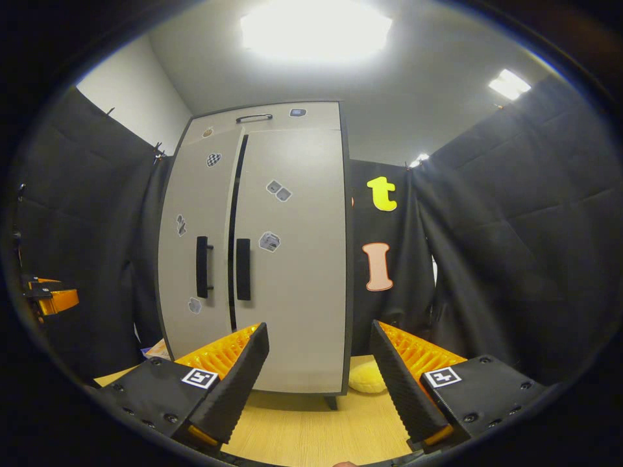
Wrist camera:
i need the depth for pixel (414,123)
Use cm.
146.1 centimeters.
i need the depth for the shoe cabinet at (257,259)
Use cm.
40.1 centimeters.
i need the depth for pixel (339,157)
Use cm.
46.0 centimeters.
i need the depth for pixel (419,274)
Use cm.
113.3 centimeters.
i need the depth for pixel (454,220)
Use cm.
90.6 centimeters.
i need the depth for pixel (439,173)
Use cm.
103.7 centimeters.
